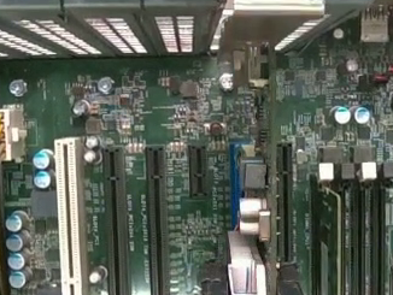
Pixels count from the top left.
Operator: From where this photo was taken, how far away is the spot at (x=238, y=107)? Report lengths in centimetres. Just the number.
Robot: 23.0
Operator: Estimate depth: the spot at (x=225, y=147). Report lengths in centimetres. Just the number.
Robot: 23.1
Operator: Please tell me the depth of the spot at (x=316, y=197) as seen from the camera. Report lengths in centimetres. Just the number.
Robot: 22.9
Operator: Estimate the distance between the camera and the spot at (x=186, y=82). Report lengths in centimetres. Just the number.
Robot: 22.9
Operator: Compute the depth of the spot at (x=132, y=62) in camera coordinates. Report lengths in centimetres. Just the number.
Robot: 22.9
Operator: what is distance between the spot at (x=316, y=197) and the spot at (x=132, y=62)
Report lengths in centimetres. Just the number.
Robot: 11.1
Operator: How far away from the viewer does the spot at (x=169, y=53) sit? Report lengths in centimetres. Just the number.
Robot: 22.2
